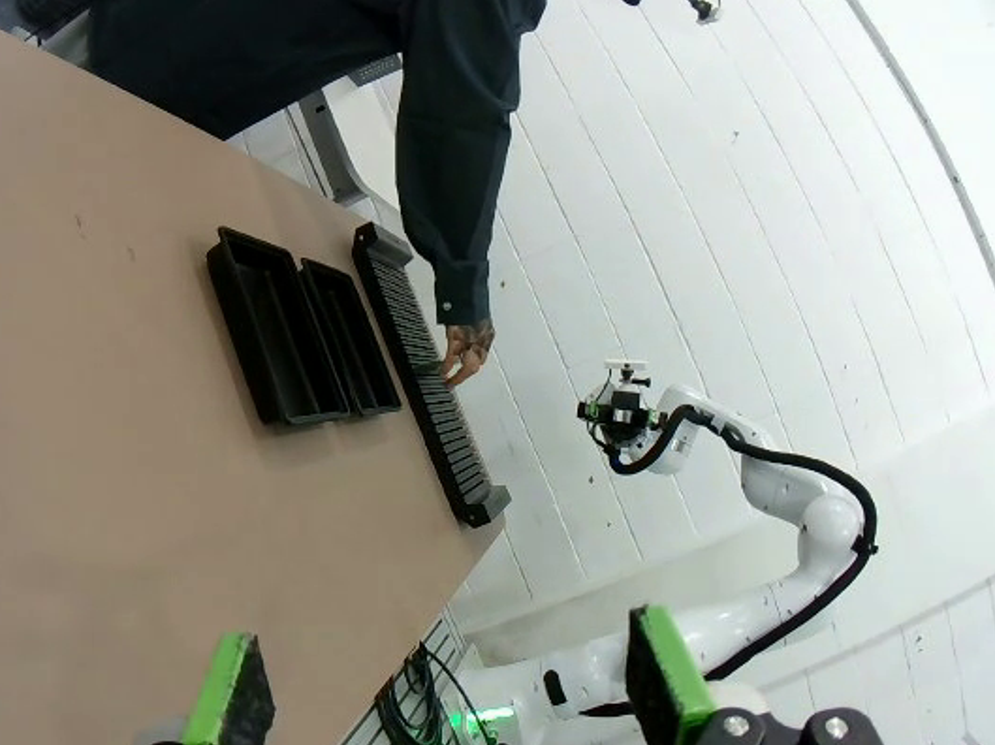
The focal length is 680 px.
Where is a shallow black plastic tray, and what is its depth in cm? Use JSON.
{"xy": [345, 324], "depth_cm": 80.9}
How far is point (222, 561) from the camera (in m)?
0.445
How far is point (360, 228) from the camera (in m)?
0.973
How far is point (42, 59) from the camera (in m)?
0.407
